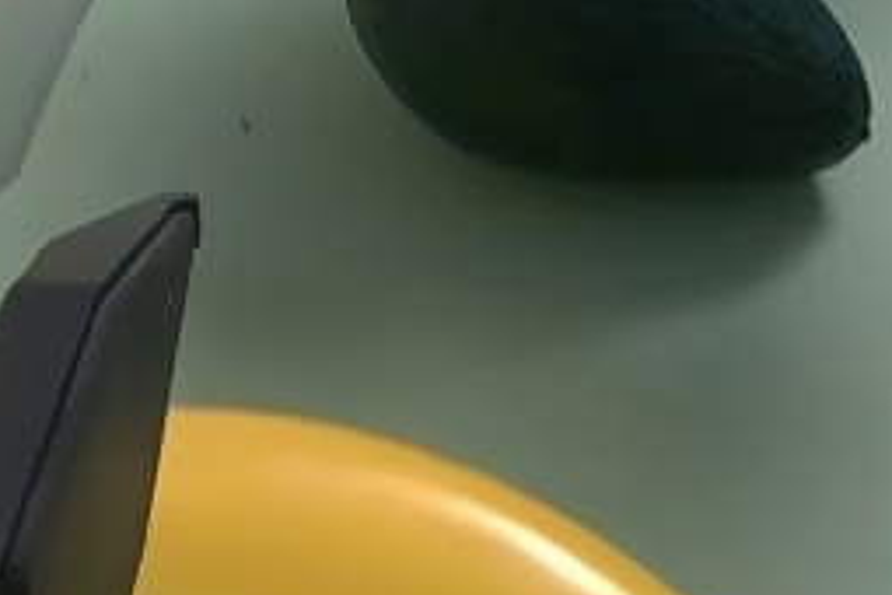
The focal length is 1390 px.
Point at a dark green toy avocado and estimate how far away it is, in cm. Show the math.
Location: (557, 1)
Opposite edges: (348, 3), (823, 3)
Size in the image = 823 - 348 = 475 px
Real size: about 8.5 cm
Distance = focal length * real size / size in the image = 1390 * 8.5 / 475 = 24.9 cm
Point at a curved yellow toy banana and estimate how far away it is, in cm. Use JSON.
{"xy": [355, 568], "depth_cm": 18.0}
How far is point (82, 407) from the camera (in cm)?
9.2
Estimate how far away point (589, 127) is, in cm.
24.3
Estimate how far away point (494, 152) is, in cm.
25.4
